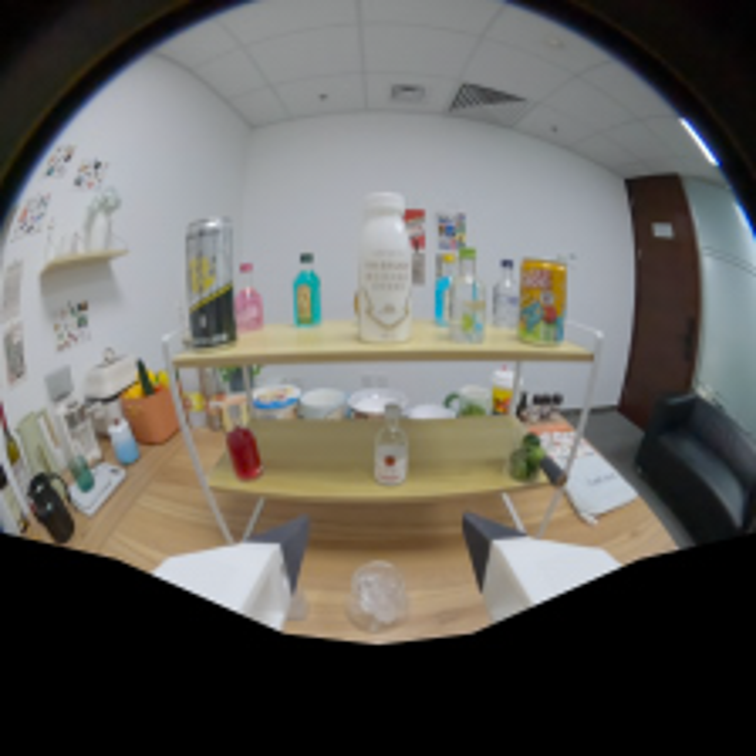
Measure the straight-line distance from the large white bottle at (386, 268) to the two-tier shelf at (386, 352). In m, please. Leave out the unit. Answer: 0.078
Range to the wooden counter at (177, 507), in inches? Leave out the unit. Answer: 17.8
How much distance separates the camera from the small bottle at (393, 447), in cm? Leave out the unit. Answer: 31.9
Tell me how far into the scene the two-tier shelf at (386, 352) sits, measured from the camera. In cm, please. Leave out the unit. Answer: 26.5
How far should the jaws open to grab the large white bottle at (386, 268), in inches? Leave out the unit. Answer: 1.9
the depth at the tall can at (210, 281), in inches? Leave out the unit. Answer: 10.0
